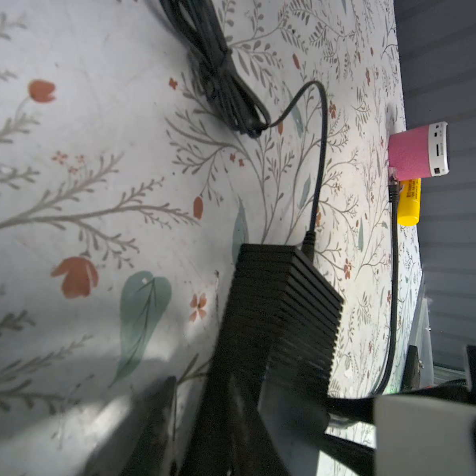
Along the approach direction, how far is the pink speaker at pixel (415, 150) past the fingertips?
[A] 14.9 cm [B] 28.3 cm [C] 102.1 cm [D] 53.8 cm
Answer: [B] 28.3 cm
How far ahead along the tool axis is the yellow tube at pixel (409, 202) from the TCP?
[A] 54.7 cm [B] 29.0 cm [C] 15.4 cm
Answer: [B] 29.0 cm
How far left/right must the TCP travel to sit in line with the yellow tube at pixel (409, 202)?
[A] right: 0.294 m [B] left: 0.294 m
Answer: [A] right: 0.294 m
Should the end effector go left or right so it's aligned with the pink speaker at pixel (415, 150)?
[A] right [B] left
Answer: [A] right
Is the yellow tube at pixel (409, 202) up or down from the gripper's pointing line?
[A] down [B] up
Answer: [A] down
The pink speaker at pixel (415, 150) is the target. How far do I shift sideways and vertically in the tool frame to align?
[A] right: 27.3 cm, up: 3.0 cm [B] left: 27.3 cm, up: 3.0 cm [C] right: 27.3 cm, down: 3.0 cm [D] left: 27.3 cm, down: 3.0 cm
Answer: [A] right: 27.3 cm, up: 3.0 cm
